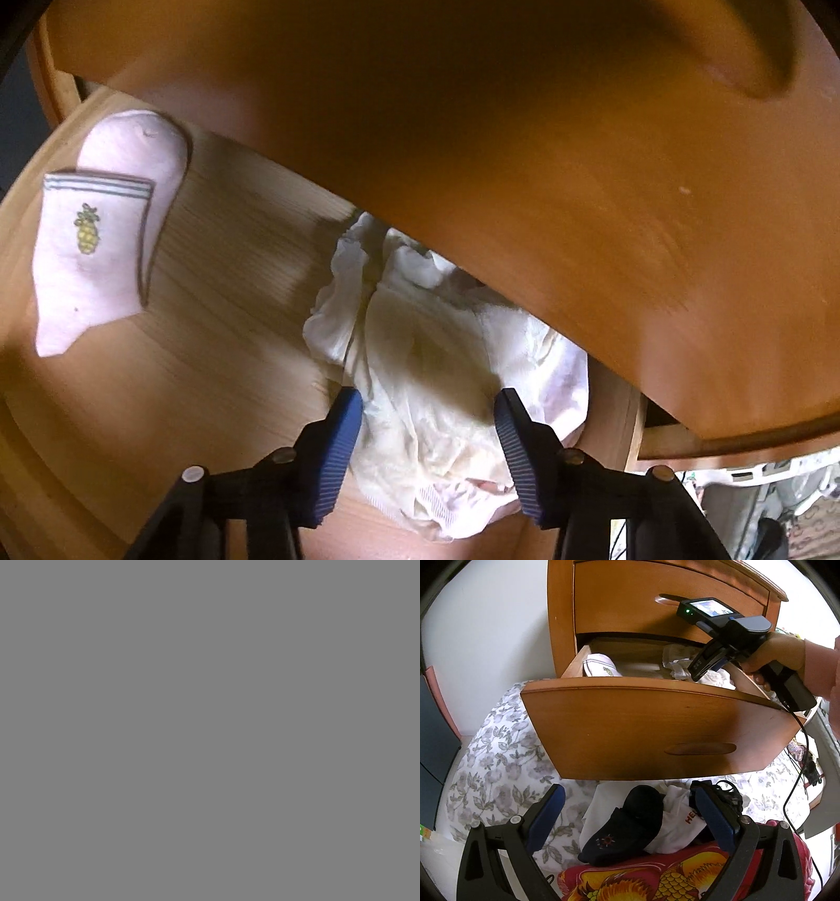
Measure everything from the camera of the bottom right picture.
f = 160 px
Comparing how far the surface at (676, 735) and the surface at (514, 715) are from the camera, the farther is the surface at (514, 715).
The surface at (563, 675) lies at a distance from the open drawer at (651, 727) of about 0.135 m.
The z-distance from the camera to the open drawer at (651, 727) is 0.149 m.
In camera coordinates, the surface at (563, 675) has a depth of 0.186 m.
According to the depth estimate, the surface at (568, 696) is 0.118 m from the camera.
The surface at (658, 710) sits 0.133 m from the camera.
